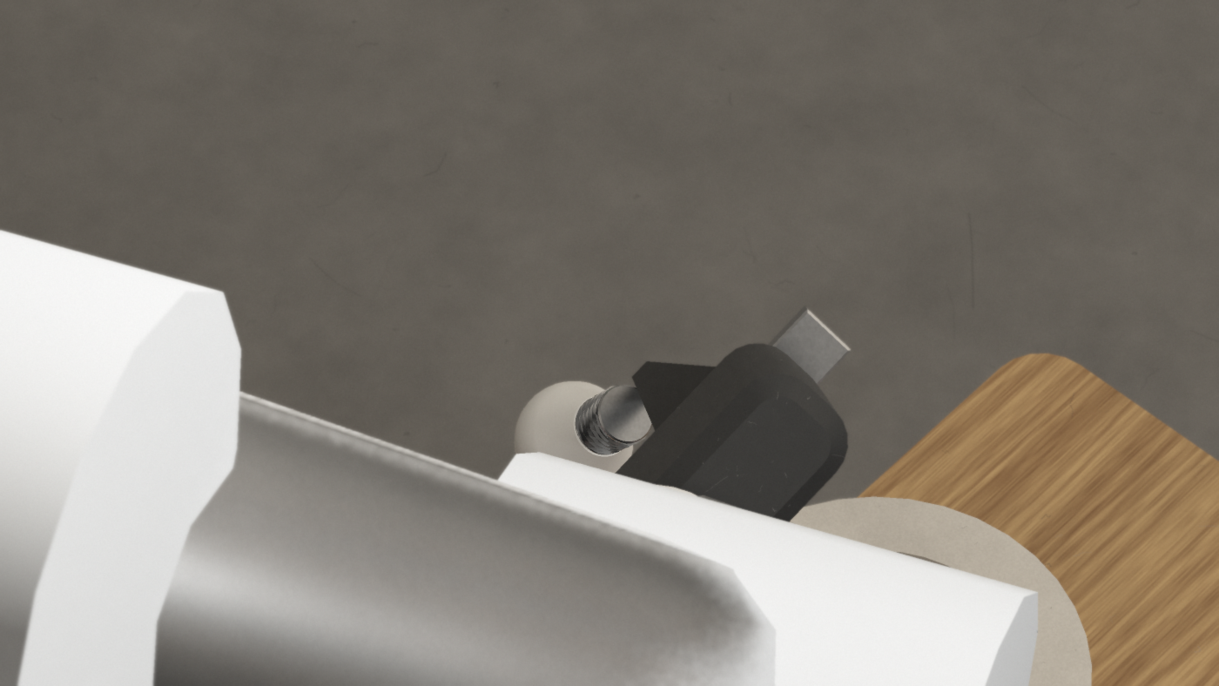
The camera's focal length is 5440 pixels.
Which of these is closer to the viewer: pixel (x=1131, y=50) or pixel (x=520, y=446)? Reply in plain English. Answer: Pixel (x=520, y=446) is the nearer one.
Is the bulb seen at (x=583, y=424) nearer to the camera than pixel (x=1024, y=76), or the other way round? Reply in plain English. Answer: The bulb seen at (x=583, y=424), it seems.
camera to pixel (x=429, y=515) distance pls
Give it in feet. Reply in plain English. Answer: Estimated at 2.6 ft.
What's the depth of pixel (x=295, y=401) in this frame? Give it in feet. Reply in plain English. Answer: The depth is 8.1 ft.
Estimate depth: pixel (x=838, y=489). Give it in feet. Reply in plain English. Answer: About 8.0 ft.
What depth would a depth sensor at the camera report for pixel (x=599, y=368)? Give it in feet. Reply in plain English. Answer: Maybe 8.2 ft.
